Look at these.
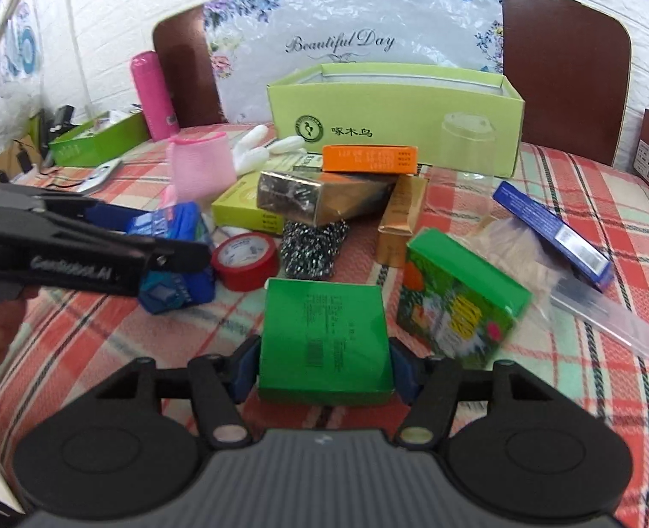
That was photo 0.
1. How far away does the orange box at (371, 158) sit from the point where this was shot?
Its depth is about 20.9 centimetres.
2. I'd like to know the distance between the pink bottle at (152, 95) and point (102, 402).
My estimate is 65.1 centimetres.
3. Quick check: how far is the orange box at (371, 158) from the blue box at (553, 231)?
Straight line: 13.7 centimetres.
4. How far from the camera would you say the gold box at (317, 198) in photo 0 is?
15.0 centimetres.
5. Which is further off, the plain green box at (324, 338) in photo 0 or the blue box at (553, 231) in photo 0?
Probably the blue box.
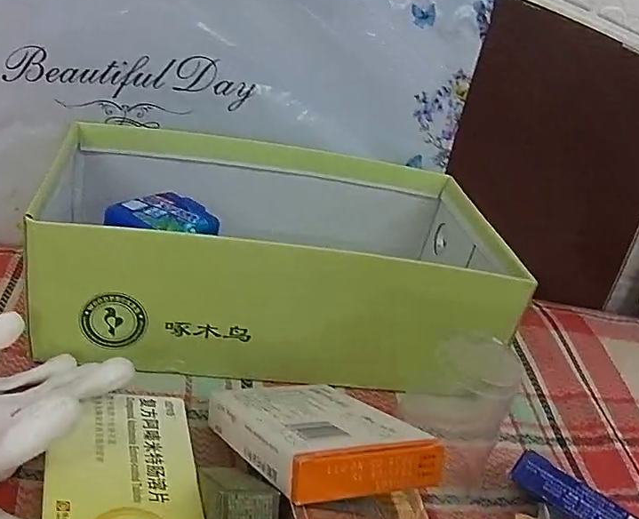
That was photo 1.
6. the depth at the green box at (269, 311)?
Estimated at 35.0 centimetres.
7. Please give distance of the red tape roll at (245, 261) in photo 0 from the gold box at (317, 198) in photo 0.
About 8.8 centimetres, straight-line.
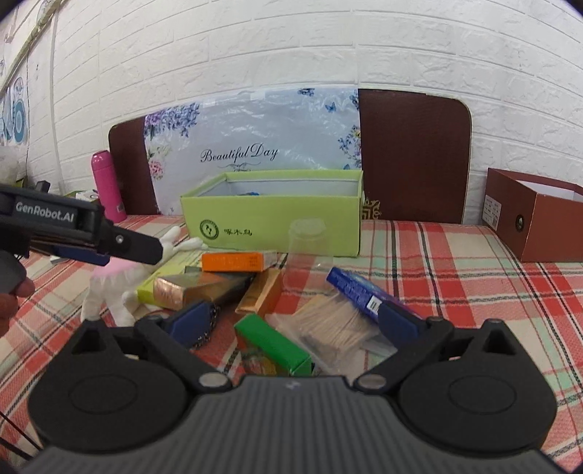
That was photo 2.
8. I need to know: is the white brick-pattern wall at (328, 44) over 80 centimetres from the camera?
no
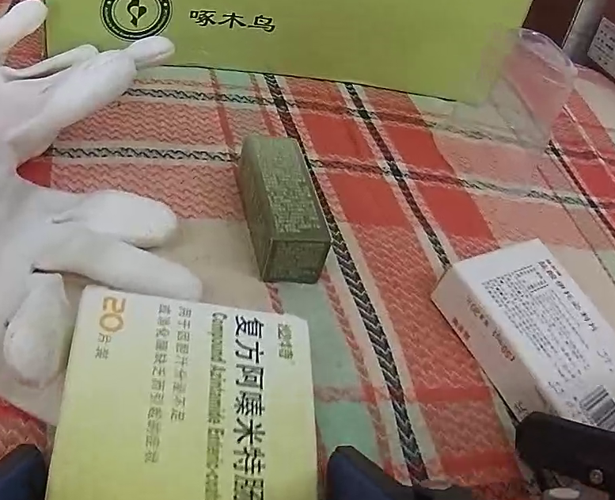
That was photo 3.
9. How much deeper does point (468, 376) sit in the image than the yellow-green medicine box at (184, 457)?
Estimated 9.0 centimetres.
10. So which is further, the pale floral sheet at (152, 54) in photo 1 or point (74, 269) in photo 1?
the pale floral sheet at (152, 54) in photo 1
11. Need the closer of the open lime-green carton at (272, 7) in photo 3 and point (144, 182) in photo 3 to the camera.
The closer one is point (144, 182) in photo 3.
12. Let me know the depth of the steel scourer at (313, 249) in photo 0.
That's 19.9 centimetres.
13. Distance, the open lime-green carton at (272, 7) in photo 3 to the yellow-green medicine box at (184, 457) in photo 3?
24.8 centimetres or so.
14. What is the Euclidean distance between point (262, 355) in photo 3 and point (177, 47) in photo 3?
Roughly 20.9 centimetres in a straight line.
